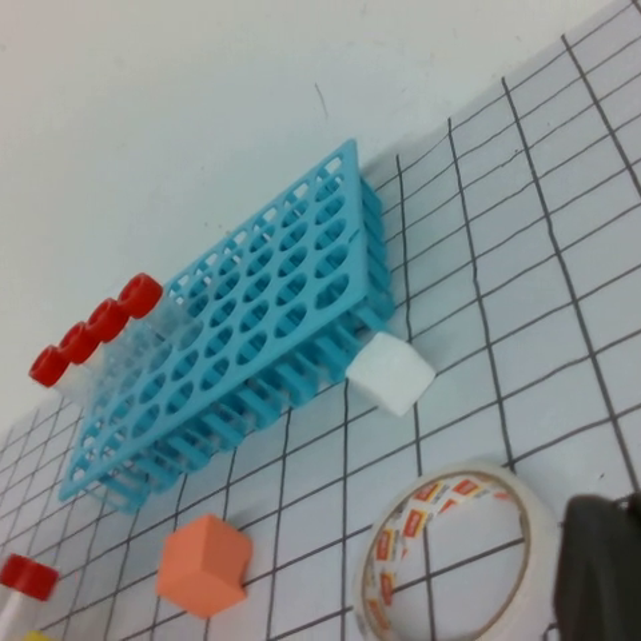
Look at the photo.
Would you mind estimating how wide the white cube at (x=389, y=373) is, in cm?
The real-world width of the white cube at (x=389, y=373) is close to 3.7 cm.

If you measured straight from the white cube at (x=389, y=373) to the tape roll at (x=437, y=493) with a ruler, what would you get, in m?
Going straight from the white cube at (x=389, y=373) to the tape roll at (x=437, y=493) covers 0.075 m.

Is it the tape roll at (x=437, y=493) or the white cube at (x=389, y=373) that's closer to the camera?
The nearer to the camera, of the tape roll at (x=437, y=493) and the white cube at (x=389, y=373), is the tape roll.

